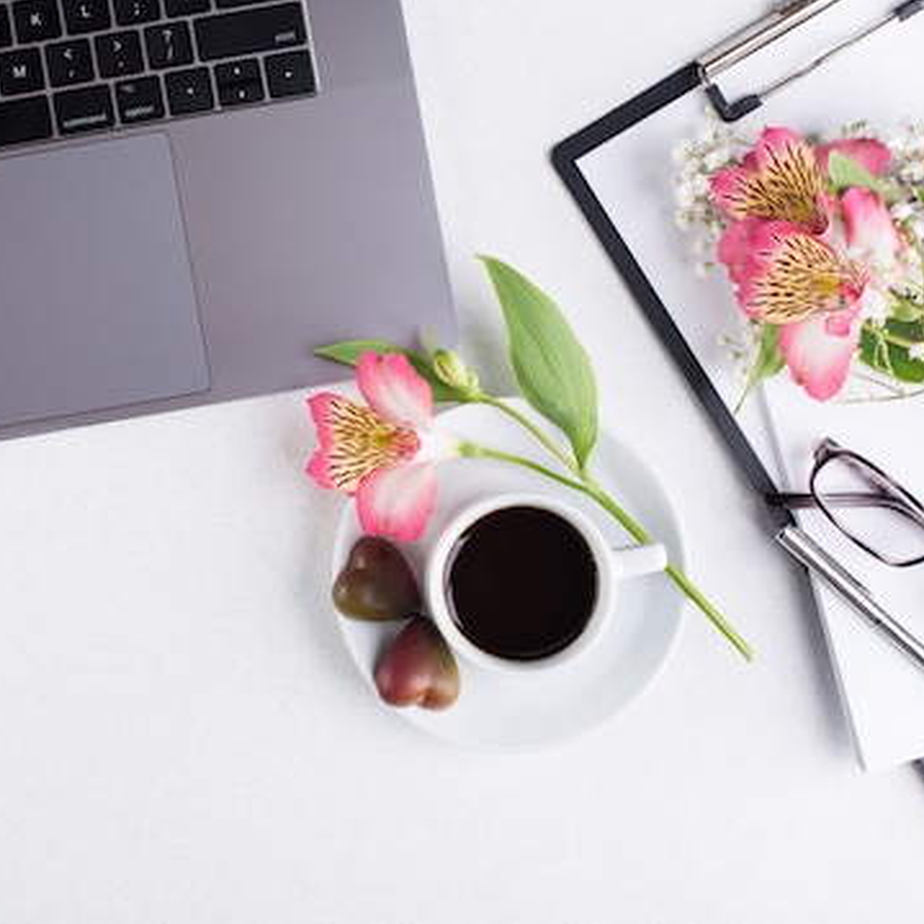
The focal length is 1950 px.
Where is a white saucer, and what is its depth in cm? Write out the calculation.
Location: (572, 683)
Endpoints: (534, 747), (541, 423)
Size in pixels = √((541 - 534)² + (747 - 423)²) = 324 px
Physical size ≈ 12.8 cm
Depth = focal length · physical size / size in pixels = 1950 · 12.8 / 324 = 77.0 cm
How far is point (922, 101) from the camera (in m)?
0.776
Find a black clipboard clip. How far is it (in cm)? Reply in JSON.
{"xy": [801, 16], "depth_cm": 76.8}
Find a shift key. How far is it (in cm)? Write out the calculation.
Location: (250, 32)
Endpoints: (194, 42), (304, 21)
Size in pixels = √((304 - 194)² + (42 - 21)²) = 112 px
Physical size ≈ 4.3 cm
Depth = focal length · physical size / size in pixels = 1950 · 4.3 / 112 = 74.9 cm
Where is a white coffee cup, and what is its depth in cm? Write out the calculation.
Location: (526, 580)
Endpoints: (423, 588), (665, 564)
Size in pixels = √((665 - 423)² + (588 - 564)²) = 243 px
Physical size ≈ 9.3 cm
Depth = focal length · physical size / size in pixels = 1950 · 9.3 / 243 = 74.6 cm
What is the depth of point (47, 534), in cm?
78.8
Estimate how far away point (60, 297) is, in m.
0.751
